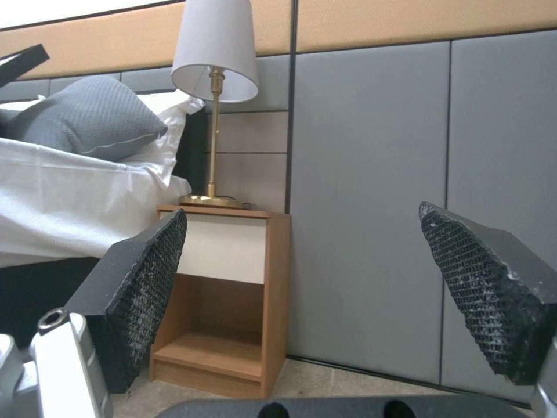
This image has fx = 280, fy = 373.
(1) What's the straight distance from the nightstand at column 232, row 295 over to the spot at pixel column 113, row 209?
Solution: 51.8 cm
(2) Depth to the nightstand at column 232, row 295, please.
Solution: Maybe 114.8 cm.
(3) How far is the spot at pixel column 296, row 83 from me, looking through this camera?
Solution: I'd say 108.2 cm.
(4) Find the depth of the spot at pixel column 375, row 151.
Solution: Its depth is about 99.8 cm.
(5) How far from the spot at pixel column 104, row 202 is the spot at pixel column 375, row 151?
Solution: I get 86.6 cm.
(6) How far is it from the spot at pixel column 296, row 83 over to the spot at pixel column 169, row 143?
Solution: Somewhere around 51.1 cm.
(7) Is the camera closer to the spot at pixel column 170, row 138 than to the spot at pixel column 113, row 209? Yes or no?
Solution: No
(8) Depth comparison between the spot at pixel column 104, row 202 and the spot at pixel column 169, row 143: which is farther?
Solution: The spot at pixel column 169, row 143 is further away.
